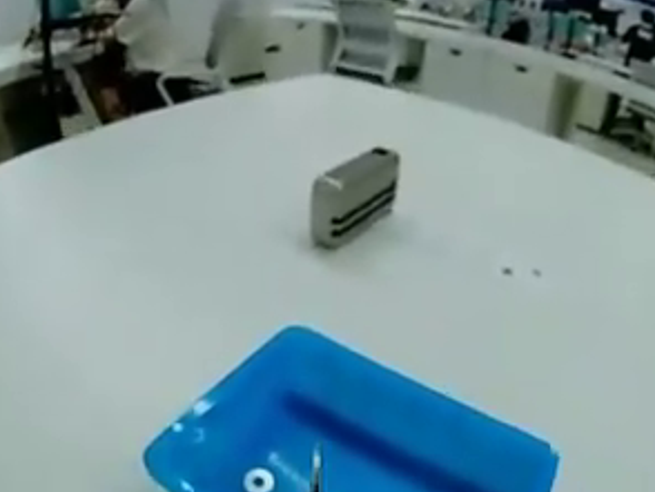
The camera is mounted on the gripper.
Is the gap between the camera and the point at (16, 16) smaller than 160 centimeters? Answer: nope
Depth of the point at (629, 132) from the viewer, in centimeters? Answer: 402.6 centimeters
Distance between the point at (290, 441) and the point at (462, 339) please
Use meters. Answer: 0.159 meters
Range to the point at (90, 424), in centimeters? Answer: 25.2 centimeters
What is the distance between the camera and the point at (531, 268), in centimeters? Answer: 44.2 centimeters
